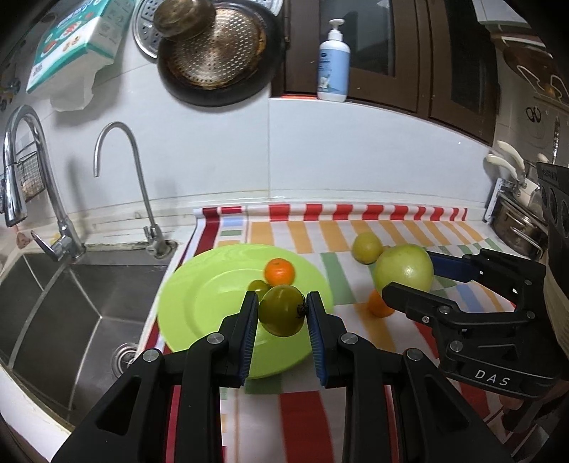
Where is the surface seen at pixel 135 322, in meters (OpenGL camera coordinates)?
(-0.217, -0.119, -0.254)

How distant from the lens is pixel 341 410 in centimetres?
16.0

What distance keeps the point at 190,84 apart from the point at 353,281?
41.1 cm

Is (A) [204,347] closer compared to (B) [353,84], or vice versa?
(A) [204,347]

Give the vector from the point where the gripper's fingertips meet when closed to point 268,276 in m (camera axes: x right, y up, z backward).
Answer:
(-0.017, -0.009, -0.150)

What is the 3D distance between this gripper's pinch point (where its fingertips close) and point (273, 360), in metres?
0.105

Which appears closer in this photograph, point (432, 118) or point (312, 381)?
point (312, 381)

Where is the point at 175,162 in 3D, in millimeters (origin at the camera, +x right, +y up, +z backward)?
(-213, 160, -379)

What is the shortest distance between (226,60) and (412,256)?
1.194 ft

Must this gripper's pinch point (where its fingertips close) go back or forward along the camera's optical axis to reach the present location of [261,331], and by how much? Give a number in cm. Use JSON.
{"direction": "forward", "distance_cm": 10.3}

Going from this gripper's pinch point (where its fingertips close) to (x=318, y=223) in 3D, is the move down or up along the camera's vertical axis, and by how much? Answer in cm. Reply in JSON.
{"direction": "up", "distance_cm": 7.3}

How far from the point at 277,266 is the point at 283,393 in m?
0.157

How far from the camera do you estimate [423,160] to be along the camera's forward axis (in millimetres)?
411

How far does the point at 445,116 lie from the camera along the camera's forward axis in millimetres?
397

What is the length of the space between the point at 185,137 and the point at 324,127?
0.265 metres

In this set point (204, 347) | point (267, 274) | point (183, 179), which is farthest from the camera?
point (183, 179)

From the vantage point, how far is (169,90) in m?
0.285

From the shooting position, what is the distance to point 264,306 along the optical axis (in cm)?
11.3

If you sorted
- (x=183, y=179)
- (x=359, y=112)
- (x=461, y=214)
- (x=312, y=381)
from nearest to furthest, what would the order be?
(x=312, y=381)
(x=359, y=112)
(x=183, y=179)
(x=461, y=214)

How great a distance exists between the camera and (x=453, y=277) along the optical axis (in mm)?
133

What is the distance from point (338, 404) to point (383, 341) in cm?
9.7

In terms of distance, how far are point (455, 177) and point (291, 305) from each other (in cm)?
60.9

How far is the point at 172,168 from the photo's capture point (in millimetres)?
385

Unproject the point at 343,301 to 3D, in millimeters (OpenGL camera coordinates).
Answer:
(83, -80, -278)

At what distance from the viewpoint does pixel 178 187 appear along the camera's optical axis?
0.410 metres

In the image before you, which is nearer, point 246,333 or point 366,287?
point 246,333

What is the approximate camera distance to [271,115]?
35.0 centimetres
